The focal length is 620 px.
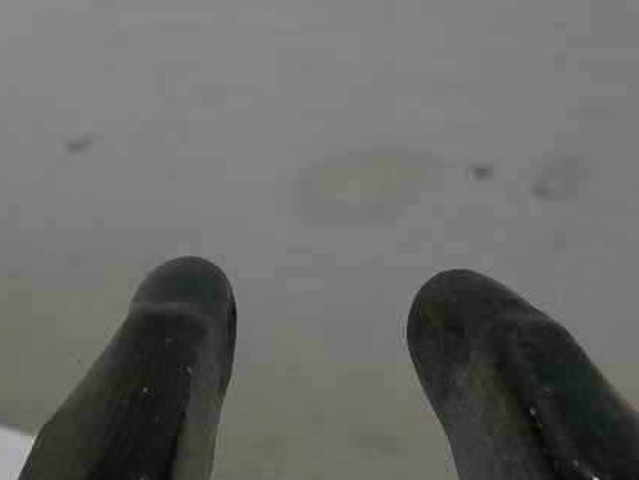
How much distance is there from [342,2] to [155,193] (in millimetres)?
153

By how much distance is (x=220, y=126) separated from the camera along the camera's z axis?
0.350 metres

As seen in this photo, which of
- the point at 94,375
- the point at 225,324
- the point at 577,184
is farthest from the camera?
the point at 577,184

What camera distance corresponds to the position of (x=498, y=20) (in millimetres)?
307

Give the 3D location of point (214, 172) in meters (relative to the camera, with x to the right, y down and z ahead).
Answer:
(-0.061, -0.040, 0.357)

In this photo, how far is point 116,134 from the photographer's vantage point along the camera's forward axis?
36.2 cm

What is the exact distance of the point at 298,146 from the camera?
34.5cm

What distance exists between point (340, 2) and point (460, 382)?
0.275 m

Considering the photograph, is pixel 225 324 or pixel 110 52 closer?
pixel 225 324

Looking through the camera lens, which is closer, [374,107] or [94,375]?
[94,375]

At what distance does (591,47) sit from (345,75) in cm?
11.9

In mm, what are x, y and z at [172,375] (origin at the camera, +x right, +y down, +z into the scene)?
(-16, 14, 65)

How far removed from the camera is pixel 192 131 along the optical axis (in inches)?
13.91

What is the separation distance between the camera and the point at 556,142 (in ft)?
1.045

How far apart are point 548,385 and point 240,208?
30.2 cm

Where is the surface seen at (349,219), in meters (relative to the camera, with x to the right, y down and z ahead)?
(0.017, -0.012, 0.350)

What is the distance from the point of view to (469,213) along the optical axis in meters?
0.336

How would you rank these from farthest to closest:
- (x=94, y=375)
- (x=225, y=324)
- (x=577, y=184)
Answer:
(x=577, y=184)
(x=225, y=324)
(x=94, y=375)

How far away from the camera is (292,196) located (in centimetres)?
35.3

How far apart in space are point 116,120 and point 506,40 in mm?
220

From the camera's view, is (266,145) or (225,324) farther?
(266,145)

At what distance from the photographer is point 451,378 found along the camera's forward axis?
88 millimetres

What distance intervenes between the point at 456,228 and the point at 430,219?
0.015m
